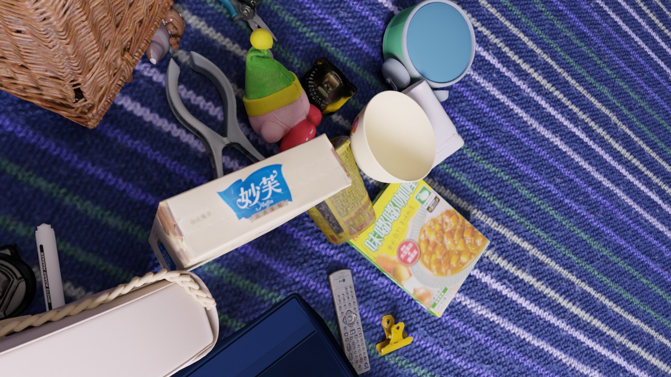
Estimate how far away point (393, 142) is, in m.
0.583
